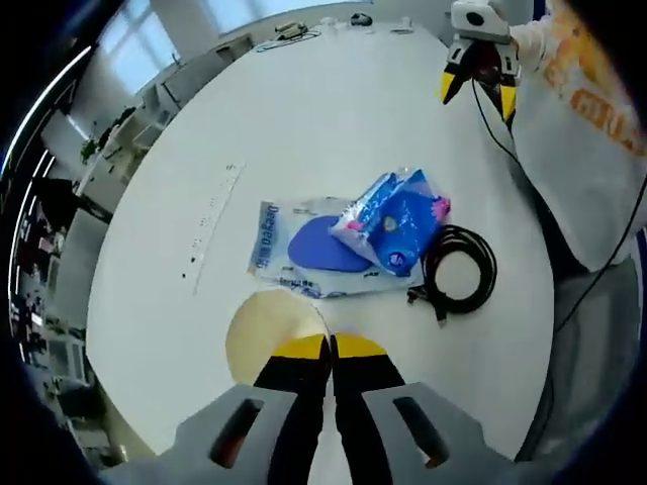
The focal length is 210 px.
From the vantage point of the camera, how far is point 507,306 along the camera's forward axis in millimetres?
198

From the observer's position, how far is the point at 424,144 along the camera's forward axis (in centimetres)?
32.3

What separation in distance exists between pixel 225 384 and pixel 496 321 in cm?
37.2

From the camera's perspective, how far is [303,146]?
14.37 inches

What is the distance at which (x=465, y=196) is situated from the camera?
0.27 m

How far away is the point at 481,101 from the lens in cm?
36.5

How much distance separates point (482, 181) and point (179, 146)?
0.78 m

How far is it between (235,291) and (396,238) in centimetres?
22.5

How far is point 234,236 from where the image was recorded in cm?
31.1

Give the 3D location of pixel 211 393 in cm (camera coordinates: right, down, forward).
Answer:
(-17.3, 22.5, 21.5)

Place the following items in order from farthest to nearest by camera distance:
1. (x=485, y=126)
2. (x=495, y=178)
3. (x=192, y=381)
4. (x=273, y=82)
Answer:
(x=273, y=82) → (x=485, y=126) → (x=495, y=178) → (x=192, y=381)

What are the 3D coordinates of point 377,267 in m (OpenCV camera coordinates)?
(0.056, 0.032, 0.246)

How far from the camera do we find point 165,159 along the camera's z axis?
48.8cm

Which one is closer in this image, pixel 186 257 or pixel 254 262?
pixel 254 262

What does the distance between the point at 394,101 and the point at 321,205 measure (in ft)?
1.05

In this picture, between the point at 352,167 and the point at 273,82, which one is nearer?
the point at 352,167

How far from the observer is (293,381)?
0.06 m

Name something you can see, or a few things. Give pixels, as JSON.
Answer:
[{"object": "paper cup", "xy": [269, 328]}]
